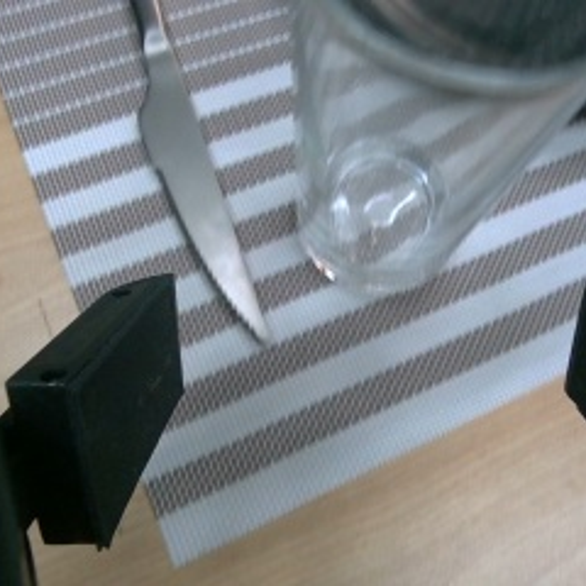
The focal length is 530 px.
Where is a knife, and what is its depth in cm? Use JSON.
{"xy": [169, 128], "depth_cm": 19.3}
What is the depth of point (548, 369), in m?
0.179
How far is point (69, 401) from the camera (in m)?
0.065
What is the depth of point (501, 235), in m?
0.192
